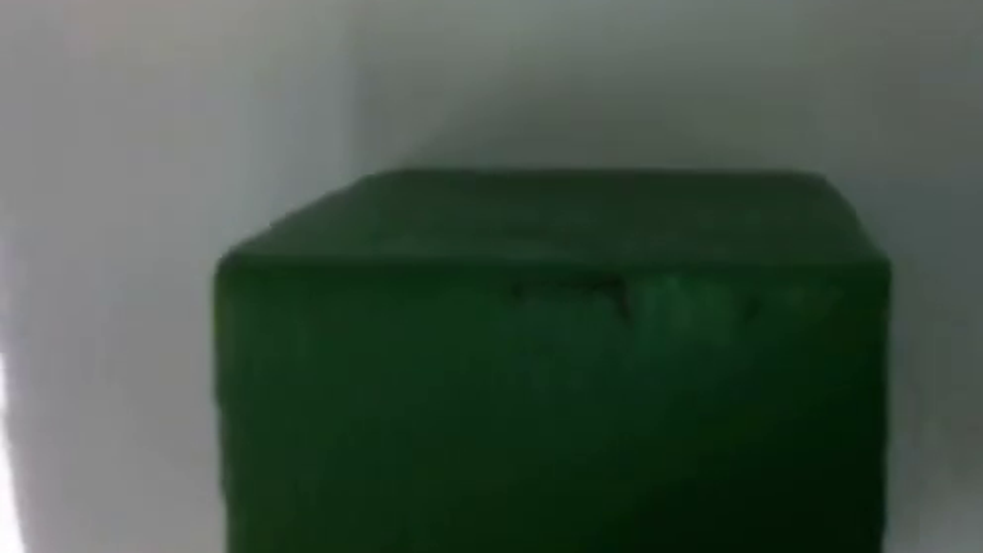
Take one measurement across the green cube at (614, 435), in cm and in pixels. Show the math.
Actual size ≈ 4.9 cm
Opposite edges: (220, 435), (886, 435)
Size in pixels = 886 − 220 = 666 px
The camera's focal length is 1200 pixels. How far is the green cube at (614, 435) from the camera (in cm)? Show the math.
Depth = focal length × actual size ÷ size in pixels = 1200 × 4.9 ÷ 666 = 8.8 cm
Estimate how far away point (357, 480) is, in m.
0.089
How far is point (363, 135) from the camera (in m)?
0.137
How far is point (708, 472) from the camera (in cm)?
8.7
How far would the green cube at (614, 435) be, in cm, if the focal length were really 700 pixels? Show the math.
Depth = focal length × actual size ÷ size in pixels = 700 × 4.9 ÷ 666 = 5.2 cm
